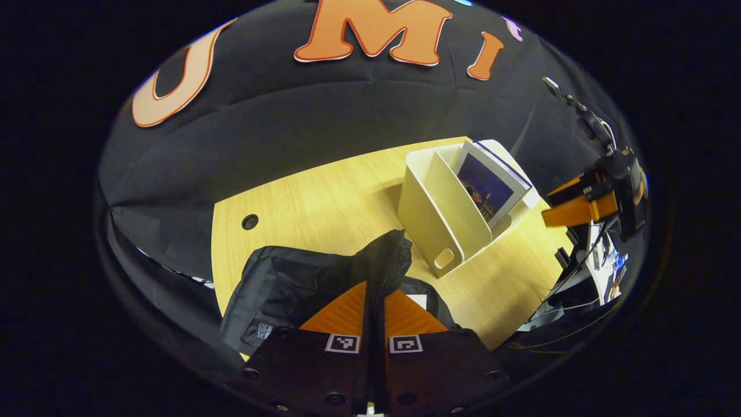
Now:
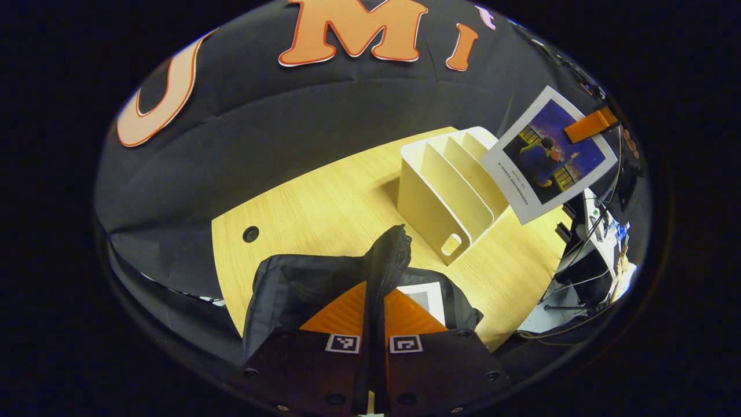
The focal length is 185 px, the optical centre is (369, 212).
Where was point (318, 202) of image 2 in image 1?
[319, 199]
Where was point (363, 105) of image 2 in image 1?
[377, 106]
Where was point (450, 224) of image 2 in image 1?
[445, 238]
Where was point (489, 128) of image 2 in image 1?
[503, 143]
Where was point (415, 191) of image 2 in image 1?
[415, 200]
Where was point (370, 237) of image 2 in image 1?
[364, 239]
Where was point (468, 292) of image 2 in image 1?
[453, 306]
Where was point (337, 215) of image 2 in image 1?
[336, 214]
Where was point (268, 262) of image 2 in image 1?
[261, 251]
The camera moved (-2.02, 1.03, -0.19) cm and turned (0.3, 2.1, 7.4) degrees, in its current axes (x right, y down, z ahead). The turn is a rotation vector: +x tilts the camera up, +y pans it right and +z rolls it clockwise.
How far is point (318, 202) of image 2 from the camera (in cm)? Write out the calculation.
Same point in image 1: (319, 199)
Lens distortion: small
With the camera's turn undone = (319, 199) rotated by (-0.3, -2.1, -7.4) degrees = (310, 207)
Disparity in x = 310 - 318 = -8 px, too small to triangulate
Depth by eye ~ 50.2 cm
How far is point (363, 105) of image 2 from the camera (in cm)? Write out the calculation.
Same point in image 1: (377, 106)
Lens distortion: too large to triangulate
Depth by eye ~ 43.5 cm
